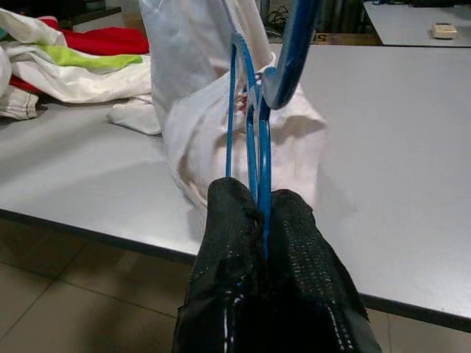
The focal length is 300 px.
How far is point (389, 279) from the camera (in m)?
0.222
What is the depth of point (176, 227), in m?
0.271
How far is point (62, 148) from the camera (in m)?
0.405
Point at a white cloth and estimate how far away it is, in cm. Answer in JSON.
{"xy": [17, 102], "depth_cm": 47.4}
